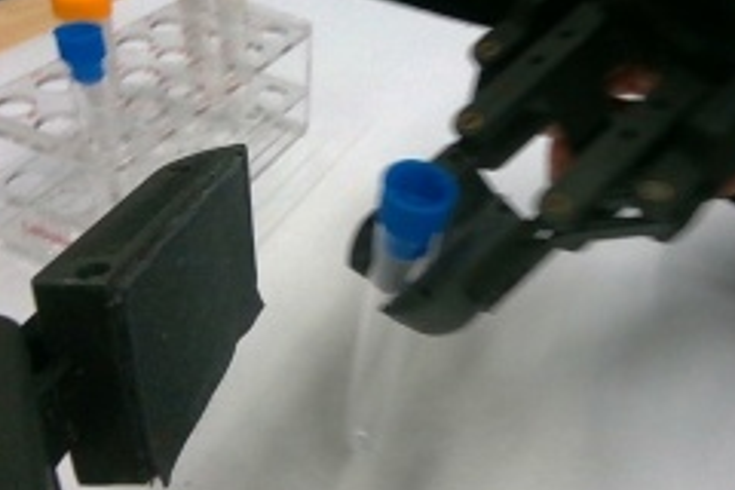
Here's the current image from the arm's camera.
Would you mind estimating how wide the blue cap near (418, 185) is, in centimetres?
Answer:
Approximately 1.6 cm.
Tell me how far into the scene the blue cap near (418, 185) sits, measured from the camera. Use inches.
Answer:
Approximately 6.2 in.
